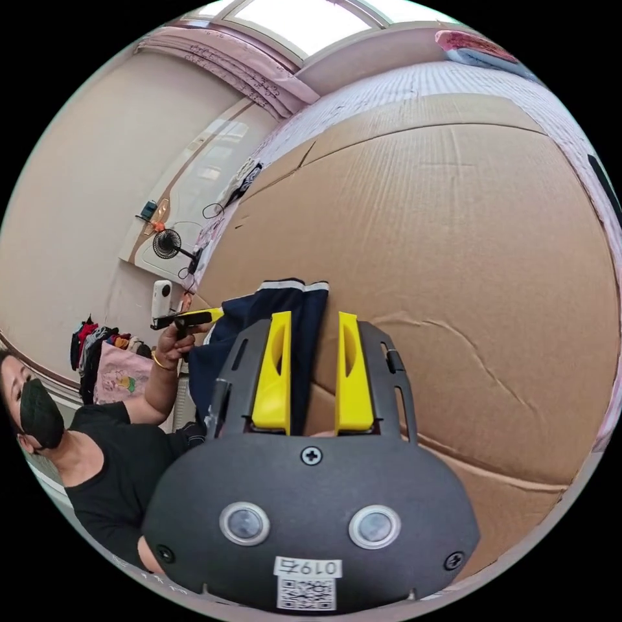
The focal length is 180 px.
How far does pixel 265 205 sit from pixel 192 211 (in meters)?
1.193

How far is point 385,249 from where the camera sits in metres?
0.214

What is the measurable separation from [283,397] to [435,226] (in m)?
0.238

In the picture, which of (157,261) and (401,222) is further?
(157,261)

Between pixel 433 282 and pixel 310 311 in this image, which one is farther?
pixel 310 311

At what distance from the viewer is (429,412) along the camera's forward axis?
13.5cm

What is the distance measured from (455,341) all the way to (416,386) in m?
0.057

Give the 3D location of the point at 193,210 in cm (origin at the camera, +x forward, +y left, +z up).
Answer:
(120.8, 102.3, 90.1)

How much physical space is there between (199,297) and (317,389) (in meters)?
0.740

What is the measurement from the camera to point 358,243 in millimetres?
246

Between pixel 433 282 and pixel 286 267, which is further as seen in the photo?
pixel 286 267

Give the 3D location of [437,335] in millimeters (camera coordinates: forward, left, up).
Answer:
(151, -120, -19)

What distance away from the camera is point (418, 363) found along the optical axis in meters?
0.156

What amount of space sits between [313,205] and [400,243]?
0.240 meters

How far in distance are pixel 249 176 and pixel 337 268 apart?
3.909 feet

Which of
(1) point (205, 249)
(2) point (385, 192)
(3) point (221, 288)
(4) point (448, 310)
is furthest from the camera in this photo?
(1) point (205, 249)

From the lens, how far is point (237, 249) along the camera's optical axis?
592mm

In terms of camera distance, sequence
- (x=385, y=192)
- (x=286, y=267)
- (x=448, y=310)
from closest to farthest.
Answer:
(x=448, y=310), (x=385, y=192), (x=286, y=267)

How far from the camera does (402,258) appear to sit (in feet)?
0.643

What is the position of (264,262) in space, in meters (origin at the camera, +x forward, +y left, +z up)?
(0.413, 0.114, 0.125)

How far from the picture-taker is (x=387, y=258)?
8.24 inches

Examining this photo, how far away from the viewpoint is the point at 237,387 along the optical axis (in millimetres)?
69

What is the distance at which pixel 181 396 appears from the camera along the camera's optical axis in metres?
1.111
